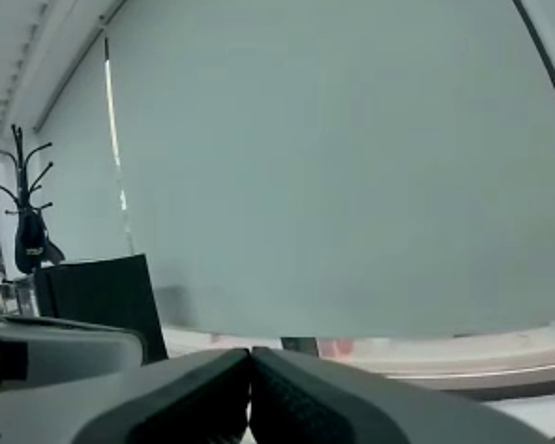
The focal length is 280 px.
**Question:** Find the depth of the surface at (143, 177).
**Answer:** 49.8 in.

**Question:** camera to the surface at (409, 53) distance pls
**Answer:** 24.9 in.

**Question:** Does the surface at (323, 310) or the surface at (29, 115) sit farther from the camera?
**Answer:** The surface at (29, 115).

